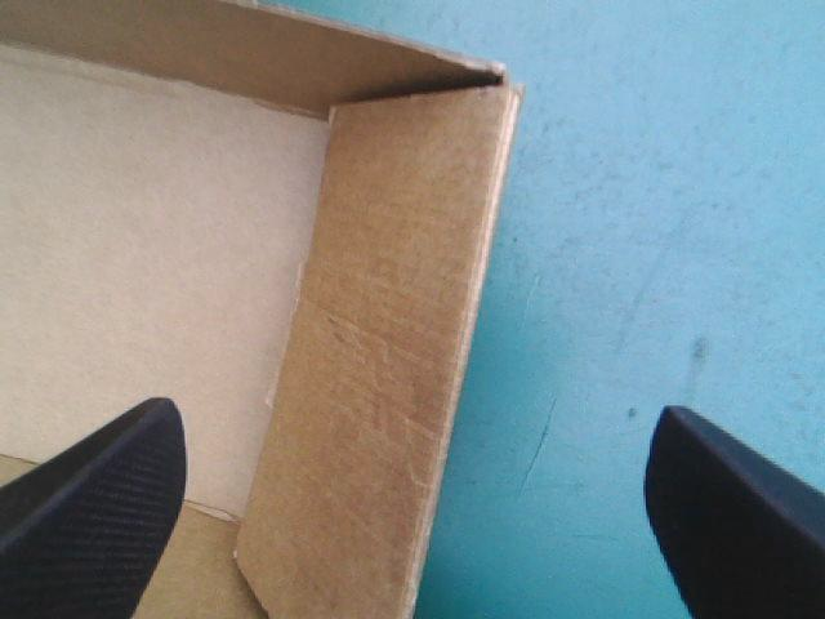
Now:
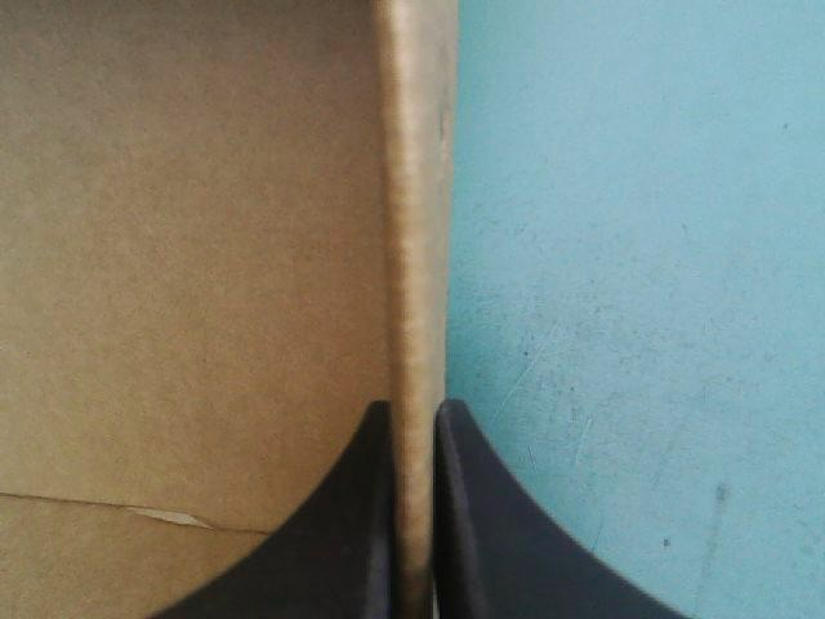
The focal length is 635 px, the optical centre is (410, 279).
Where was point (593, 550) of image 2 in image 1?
[546, 429]
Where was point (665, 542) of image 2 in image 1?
[631, 412]
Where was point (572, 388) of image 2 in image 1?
[516, 238]
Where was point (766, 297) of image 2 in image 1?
[767, 91]
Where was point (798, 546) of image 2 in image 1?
[788, 402]
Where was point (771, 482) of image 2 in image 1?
[760, 331]
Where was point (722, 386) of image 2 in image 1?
[705, 217]
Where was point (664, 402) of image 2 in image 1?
[632, 245]
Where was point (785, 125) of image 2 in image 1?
out of view
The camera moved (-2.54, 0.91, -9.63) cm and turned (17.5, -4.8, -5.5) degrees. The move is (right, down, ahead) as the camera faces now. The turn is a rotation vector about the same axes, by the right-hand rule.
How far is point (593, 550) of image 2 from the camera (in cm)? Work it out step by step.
Same point in image 1: (546, 429)
Lens distortion: small
Corrected for the turn = (546, 429) rotated by (-17.5, 4.8, 5.5) degrees = (598, 682)
Parallax in y = 682 - 550 = 132 px
Pixels from centre = 682 - 279 = 403 px
Depth = (focal length * move down - pixels from centre * move ahead) / parallax = (635 * 0.91 - 403 * (-9.63)) / 132 = (577.85 - (-3880.89)) / 132 = 4458.74 / 132 = 33.8 cm
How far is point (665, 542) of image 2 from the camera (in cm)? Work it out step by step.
Same point in image 1: (631, 412)
Lens distortion: small
Corrected for the turn = (631, 412) rotated by (-17.5, 4.8, 5.5) degrees = (700, 674)
Parallax in y = 674 - 542 = 132 px
Pixels from centre = 674 - 279 = 395 px
Depth = (focal length * move down - pixels from centre * move ahead) / parallax = (635 * 0.91 - 395 * (-9.63)) / 132 = (577.85 - (-3803.85)) / 132 = 4381.7 / 132 = 33.2 cm
